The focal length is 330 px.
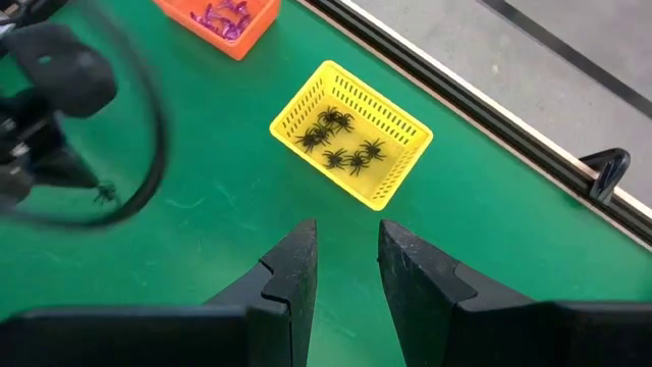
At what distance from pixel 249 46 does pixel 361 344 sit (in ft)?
1.273

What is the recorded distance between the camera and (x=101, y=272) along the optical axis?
37.8 cm

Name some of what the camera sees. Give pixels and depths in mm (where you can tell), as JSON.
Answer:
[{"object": "orange basket", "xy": [220, 15]}, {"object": "yellow basket", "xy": [350, 133], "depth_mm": 424}]

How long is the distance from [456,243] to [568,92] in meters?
1.389

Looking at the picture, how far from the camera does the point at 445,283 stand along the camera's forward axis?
66 millimetres

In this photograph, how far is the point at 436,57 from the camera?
138.3 centimetres

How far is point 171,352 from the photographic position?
3.5cm

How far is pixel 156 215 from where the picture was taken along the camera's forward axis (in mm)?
395

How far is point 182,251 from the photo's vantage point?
0.387 meters

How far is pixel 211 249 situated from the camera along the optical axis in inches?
15.34

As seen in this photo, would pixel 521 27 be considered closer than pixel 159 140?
No

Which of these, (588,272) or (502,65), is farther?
(502,65)

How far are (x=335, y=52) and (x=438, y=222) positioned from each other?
0.264 m

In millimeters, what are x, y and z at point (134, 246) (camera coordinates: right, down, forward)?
(-221, 74, 386)

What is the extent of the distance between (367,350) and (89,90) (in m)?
0.361

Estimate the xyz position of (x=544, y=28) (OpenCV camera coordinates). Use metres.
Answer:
(0.978, -0.686, 1.465)

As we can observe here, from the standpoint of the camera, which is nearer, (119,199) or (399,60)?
(119,199)

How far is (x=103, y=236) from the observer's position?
387 millimetres
